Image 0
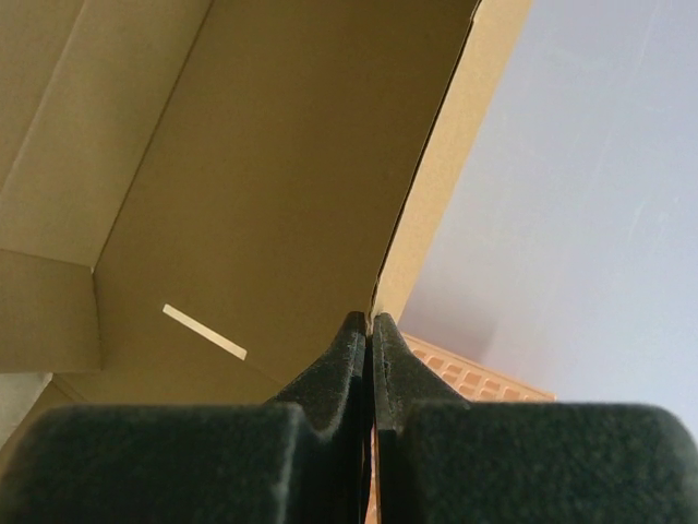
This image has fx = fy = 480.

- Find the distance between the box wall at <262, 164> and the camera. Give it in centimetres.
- 21.8 cm
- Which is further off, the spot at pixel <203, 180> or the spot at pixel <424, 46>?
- the spot at pixel <203, 180>
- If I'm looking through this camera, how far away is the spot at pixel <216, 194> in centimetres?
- 23.0 cm
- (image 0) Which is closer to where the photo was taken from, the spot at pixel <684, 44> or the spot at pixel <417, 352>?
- the spot at pixel <684, 44>
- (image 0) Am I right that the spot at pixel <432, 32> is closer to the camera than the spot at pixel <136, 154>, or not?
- yes
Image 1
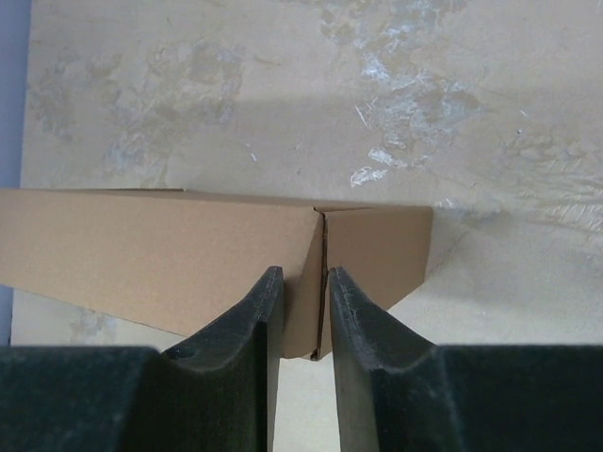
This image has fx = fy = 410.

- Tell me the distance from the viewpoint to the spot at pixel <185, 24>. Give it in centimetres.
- 44.2 cm
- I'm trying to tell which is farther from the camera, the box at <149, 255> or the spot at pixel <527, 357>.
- the box at <149, 255>
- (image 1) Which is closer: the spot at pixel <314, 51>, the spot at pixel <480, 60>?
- the spot at pixel <480, 60>
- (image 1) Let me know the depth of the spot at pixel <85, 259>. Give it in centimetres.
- 21.2 cm
